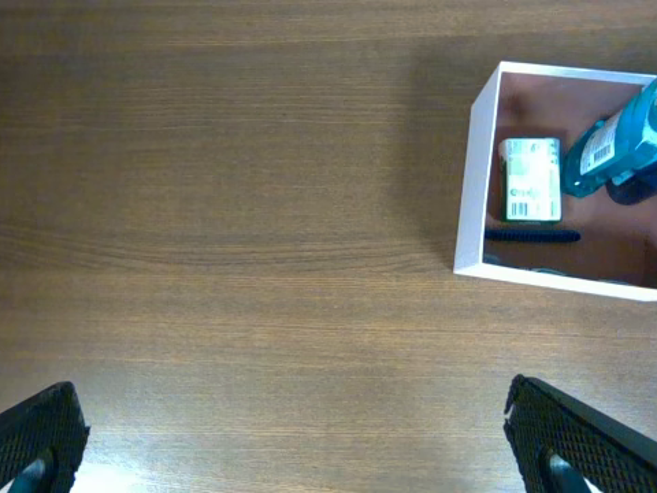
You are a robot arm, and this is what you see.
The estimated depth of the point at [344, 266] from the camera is 0.49 meters.
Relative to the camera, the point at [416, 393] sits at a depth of 0.46 meters.
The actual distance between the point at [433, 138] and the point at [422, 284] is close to 0.16 meters.
